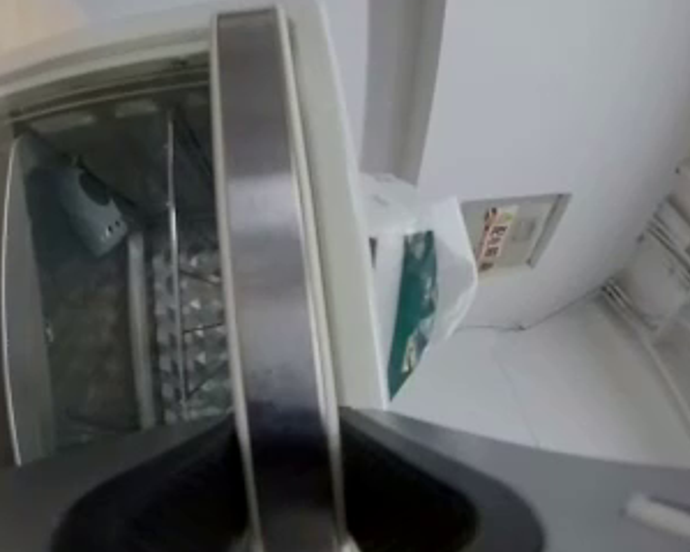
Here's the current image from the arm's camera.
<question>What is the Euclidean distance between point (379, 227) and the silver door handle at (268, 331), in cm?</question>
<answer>Approximately 10.4 centimetres.</answer>
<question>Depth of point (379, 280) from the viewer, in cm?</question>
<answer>Its depth is about 18.8 centimetres.</answer>
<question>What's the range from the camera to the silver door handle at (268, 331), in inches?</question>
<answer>Roughly 3.5 inches from the viewpoint.</answer>
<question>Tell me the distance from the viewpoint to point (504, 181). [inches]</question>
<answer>That's 48.2 inches.</answer>
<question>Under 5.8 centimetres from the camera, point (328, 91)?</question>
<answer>nope</answer>
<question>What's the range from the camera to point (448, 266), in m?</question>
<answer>The depth is 0.259 metres.</answer>
